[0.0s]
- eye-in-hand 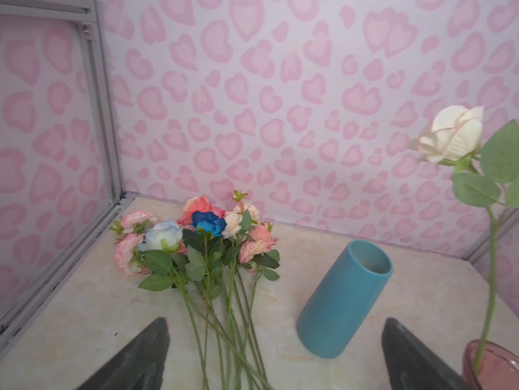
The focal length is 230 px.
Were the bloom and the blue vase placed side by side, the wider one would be the blue vase.
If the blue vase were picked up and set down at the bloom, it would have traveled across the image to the right.
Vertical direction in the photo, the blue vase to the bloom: up.
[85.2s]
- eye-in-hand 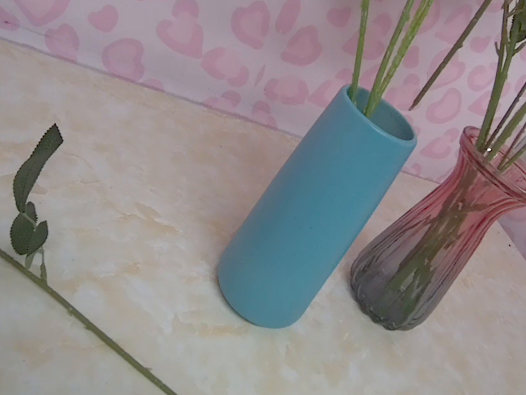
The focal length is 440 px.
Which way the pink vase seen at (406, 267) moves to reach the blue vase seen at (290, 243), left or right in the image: left.
